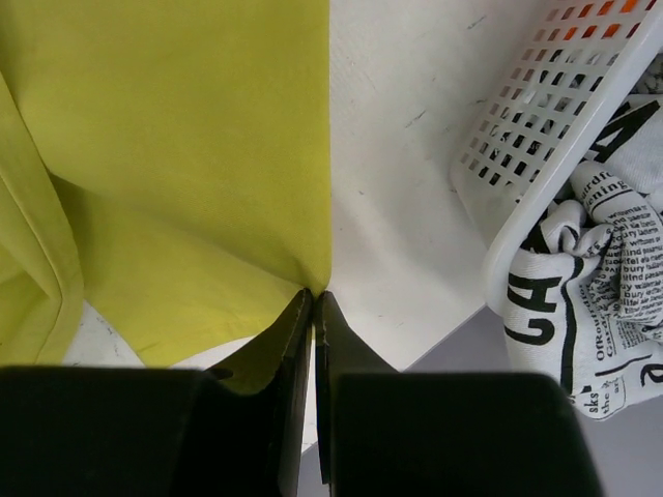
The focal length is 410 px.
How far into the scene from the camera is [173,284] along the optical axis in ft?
0.830

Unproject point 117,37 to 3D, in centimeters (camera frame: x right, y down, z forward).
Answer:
(-9.4, -9.5, 17.6)

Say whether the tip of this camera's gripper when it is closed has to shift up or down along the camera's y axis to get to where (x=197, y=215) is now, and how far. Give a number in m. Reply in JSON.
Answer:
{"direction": "up", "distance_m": 0.037}

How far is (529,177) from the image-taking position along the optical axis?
0.176 metres

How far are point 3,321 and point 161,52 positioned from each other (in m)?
0.173

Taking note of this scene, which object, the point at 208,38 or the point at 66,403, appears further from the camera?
the point at 208,38

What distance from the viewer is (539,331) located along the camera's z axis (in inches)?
7.10

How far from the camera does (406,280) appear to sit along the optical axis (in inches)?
12.36

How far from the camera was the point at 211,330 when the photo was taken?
0.277 meters

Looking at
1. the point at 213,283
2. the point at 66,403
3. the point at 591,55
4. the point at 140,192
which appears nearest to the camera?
the point at 66,403

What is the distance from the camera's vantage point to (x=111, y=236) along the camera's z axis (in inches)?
9.16

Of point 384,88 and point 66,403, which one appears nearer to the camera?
point 66,403

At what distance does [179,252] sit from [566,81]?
0.219m

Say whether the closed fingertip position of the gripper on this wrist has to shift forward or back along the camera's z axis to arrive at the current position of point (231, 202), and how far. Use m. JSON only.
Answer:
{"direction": "forward", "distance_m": 0.057}

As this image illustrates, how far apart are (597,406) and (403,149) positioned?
0.172 meters

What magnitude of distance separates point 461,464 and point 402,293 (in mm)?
295

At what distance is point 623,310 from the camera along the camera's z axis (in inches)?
6.77

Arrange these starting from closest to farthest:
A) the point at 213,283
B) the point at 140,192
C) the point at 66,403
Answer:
the point at 66,403 → the point at 140,192 → the point at 213,283

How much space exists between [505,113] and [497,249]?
0.297 ft

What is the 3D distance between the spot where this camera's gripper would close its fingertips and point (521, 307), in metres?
0.095

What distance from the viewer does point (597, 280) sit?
0.590ft

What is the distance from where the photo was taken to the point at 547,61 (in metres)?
0.199

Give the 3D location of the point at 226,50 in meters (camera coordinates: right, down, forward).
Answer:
(-0.048, -0.092, 0.182)

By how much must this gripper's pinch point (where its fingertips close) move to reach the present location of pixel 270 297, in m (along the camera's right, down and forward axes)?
(-0.034, 0.012, 0.119)

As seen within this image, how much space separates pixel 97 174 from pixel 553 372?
0.240 m

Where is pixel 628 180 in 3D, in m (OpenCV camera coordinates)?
(0.136, -0.034, 0.184)

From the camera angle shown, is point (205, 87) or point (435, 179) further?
point (435, 179)
